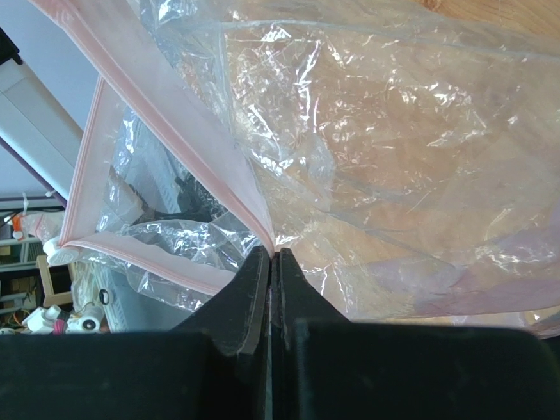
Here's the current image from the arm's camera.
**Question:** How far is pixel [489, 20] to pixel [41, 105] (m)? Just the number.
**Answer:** 0.350

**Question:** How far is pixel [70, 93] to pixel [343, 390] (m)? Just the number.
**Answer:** 0.728

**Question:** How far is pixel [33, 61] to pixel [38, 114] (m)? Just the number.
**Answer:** 0.307

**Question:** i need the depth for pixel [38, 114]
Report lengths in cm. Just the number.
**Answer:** 34.3

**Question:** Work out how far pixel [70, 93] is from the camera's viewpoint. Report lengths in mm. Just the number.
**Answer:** 644

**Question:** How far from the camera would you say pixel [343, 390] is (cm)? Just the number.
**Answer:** 3.1

